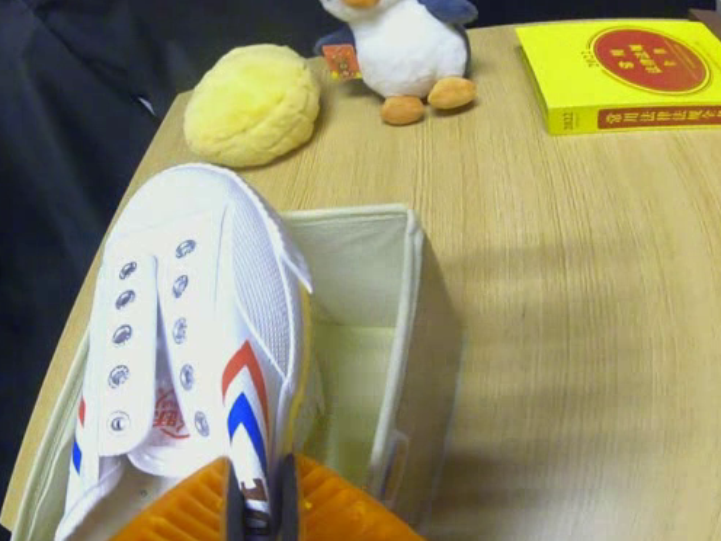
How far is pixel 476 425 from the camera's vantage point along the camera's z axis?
0.324 m

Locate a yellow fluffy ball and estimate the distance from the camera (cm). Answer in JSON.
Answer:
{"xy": [253, 105], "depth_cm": 48.3}

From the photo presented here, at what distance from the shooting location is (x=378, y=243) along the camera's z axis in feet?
0.865

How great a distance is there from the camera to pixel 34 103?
81.1 cm

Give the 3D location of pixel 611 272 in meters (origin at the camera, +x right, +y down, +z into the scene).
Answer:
(0.207, 0.003, 0.354)

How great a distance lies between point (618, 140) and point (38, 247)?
114.1cm

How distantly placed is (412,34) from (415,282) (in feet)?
1.223

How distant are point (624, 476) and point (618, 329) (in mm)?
125

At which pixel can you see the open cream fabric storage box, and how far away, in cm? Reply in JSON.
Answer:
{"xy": [409, 332], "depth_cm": 20.0}

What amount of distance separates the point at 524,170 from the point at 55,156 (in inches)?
38.87

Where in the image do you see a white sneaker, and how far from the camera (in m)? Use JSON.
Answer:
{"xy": [186, 332], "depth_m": 0.147}

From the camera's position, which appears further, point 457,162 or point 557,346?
point 457,162

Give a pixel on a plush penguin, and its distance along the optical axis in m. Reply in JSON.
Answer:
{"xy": [394, 34], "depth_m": 0.449}

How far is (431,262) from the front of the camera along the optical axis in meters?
0.239

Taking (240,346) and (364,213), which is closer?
(240,346)

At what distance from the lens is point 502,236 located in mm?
407

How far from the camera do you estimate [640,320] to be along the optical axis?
32.4cm

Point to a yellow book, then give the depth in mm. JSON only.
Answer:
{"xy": [641, 77], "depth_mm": 399}

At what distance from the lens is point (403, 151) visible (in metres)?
0.499

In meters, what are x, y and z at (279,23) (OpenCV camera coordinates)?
(-0.129, -0.533, 0.780)

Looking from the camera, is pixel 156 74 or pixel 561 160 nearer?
pixel 561 160

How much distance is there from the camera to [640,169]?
0.393 meters

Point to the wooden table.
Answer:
(697, 332)
